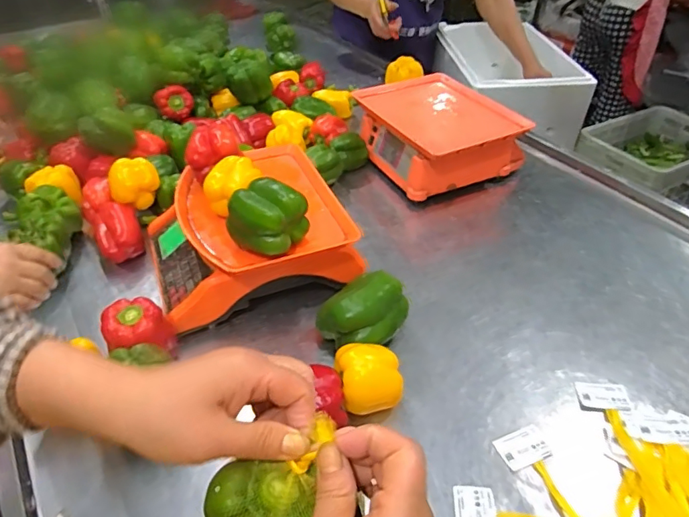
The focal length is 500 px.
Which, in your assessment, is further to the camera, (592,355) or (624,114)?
(624,114)

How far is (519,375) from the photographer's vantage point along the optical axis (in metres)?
0.657

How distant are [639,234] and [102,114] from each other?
0.995m

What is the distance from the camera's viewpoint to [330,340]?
688 millimetres

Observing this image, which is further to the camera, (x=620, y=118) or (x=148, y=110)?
(x=620, y=118)

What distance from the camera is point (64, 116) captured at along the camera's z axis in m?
0.978

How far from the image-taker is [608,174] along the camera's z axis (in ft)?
3.308

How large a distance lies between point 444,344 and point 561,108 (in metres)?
1.055

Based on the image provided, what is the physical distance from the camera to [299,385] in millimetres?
300

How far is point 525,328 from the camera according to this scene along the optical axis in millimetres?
720

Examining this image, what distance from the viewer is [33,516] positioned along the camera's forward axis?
52.0 centimetres

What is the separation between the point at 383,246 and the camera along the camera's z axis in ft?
2.819

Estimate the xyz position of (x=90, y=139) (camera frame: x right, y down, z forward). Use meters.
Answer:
(-0.477, -0.223, 0.937)

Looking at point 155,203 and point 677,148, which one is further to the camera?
point 677,148

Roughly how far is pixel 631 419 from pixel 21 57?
5.823 ft

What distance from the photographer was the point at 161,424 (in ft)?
0.881

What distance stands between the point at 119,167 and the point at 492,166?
69.6 cm

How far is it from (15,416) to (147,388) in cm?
8.8

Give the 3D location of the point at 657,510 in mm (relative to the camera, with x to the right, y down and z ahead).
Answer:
(323, 261, 516)

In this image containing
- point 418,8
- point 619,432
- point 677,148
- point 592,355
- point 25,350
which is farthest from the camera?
point 677,148

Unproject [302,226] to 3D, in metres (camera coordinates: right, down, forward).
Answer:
(-0.054, -0.042, 0.650)

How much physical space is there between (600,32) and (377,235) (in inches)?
88.55

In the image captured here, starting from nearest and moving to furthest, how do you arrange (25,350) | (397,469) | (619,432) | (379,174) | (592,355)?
(397,469) < (25,350) < (619,432) < (592,355) < (379,174)
